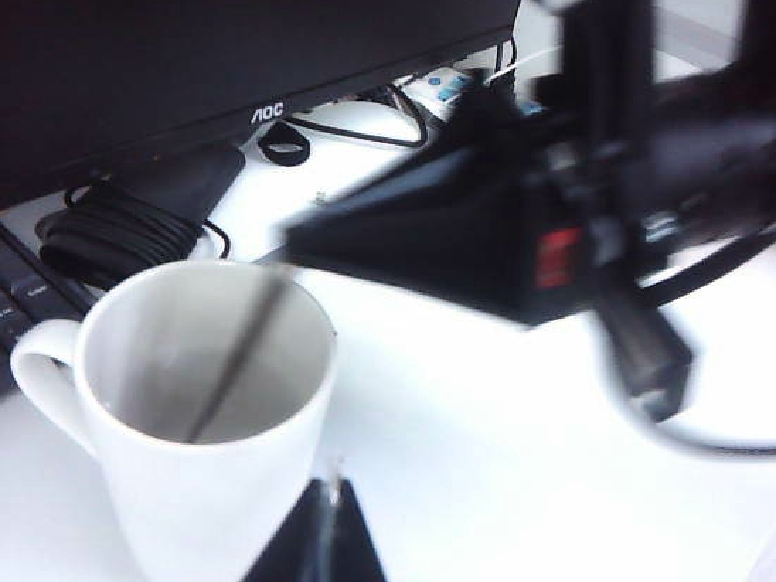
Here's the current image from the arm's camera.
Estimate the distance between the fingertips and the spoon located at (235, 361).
172 millimeters
